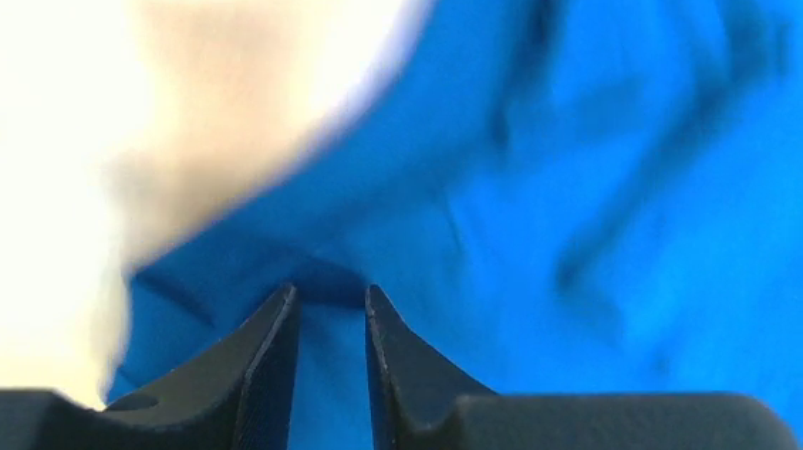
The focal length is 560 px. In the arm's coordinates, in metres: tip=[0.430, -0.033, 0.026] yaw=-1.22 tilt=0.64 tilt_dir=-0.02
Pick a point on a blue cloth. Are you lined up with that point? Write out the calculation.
Blue cloth: pixel (567, 192)
Where the gripper would land if it went straight down: (323, 288)
Offset right in the picture ≈ 0.070 m
Offset up in the picture ≈ 0.025 m
Picture right, in the arm's axes = (cos(yaw), sin(yaw)) = (cos(-1.22), sin(-1.22)) = (0.344, -0.939)
Picture up, in the arm's axes = (-sin(yaw), cos(yaw)) = (0.939, 0.344)
Move = offset right × picture right + offset up × picture up = 0.070 × (0.344, -0.939) + 0.025 × (0.939, 0.344) = (0.048, -0.057) m
Goal = tip + move = (0.430, -0.033) + (0.048, -0.057) = (0.478, -0.090) m
Distance to move = √(0.048² + (-0.057)²) = 0.075 m
Lined up (within 0.02 m)? 0.075 ≥ 0.02, so no
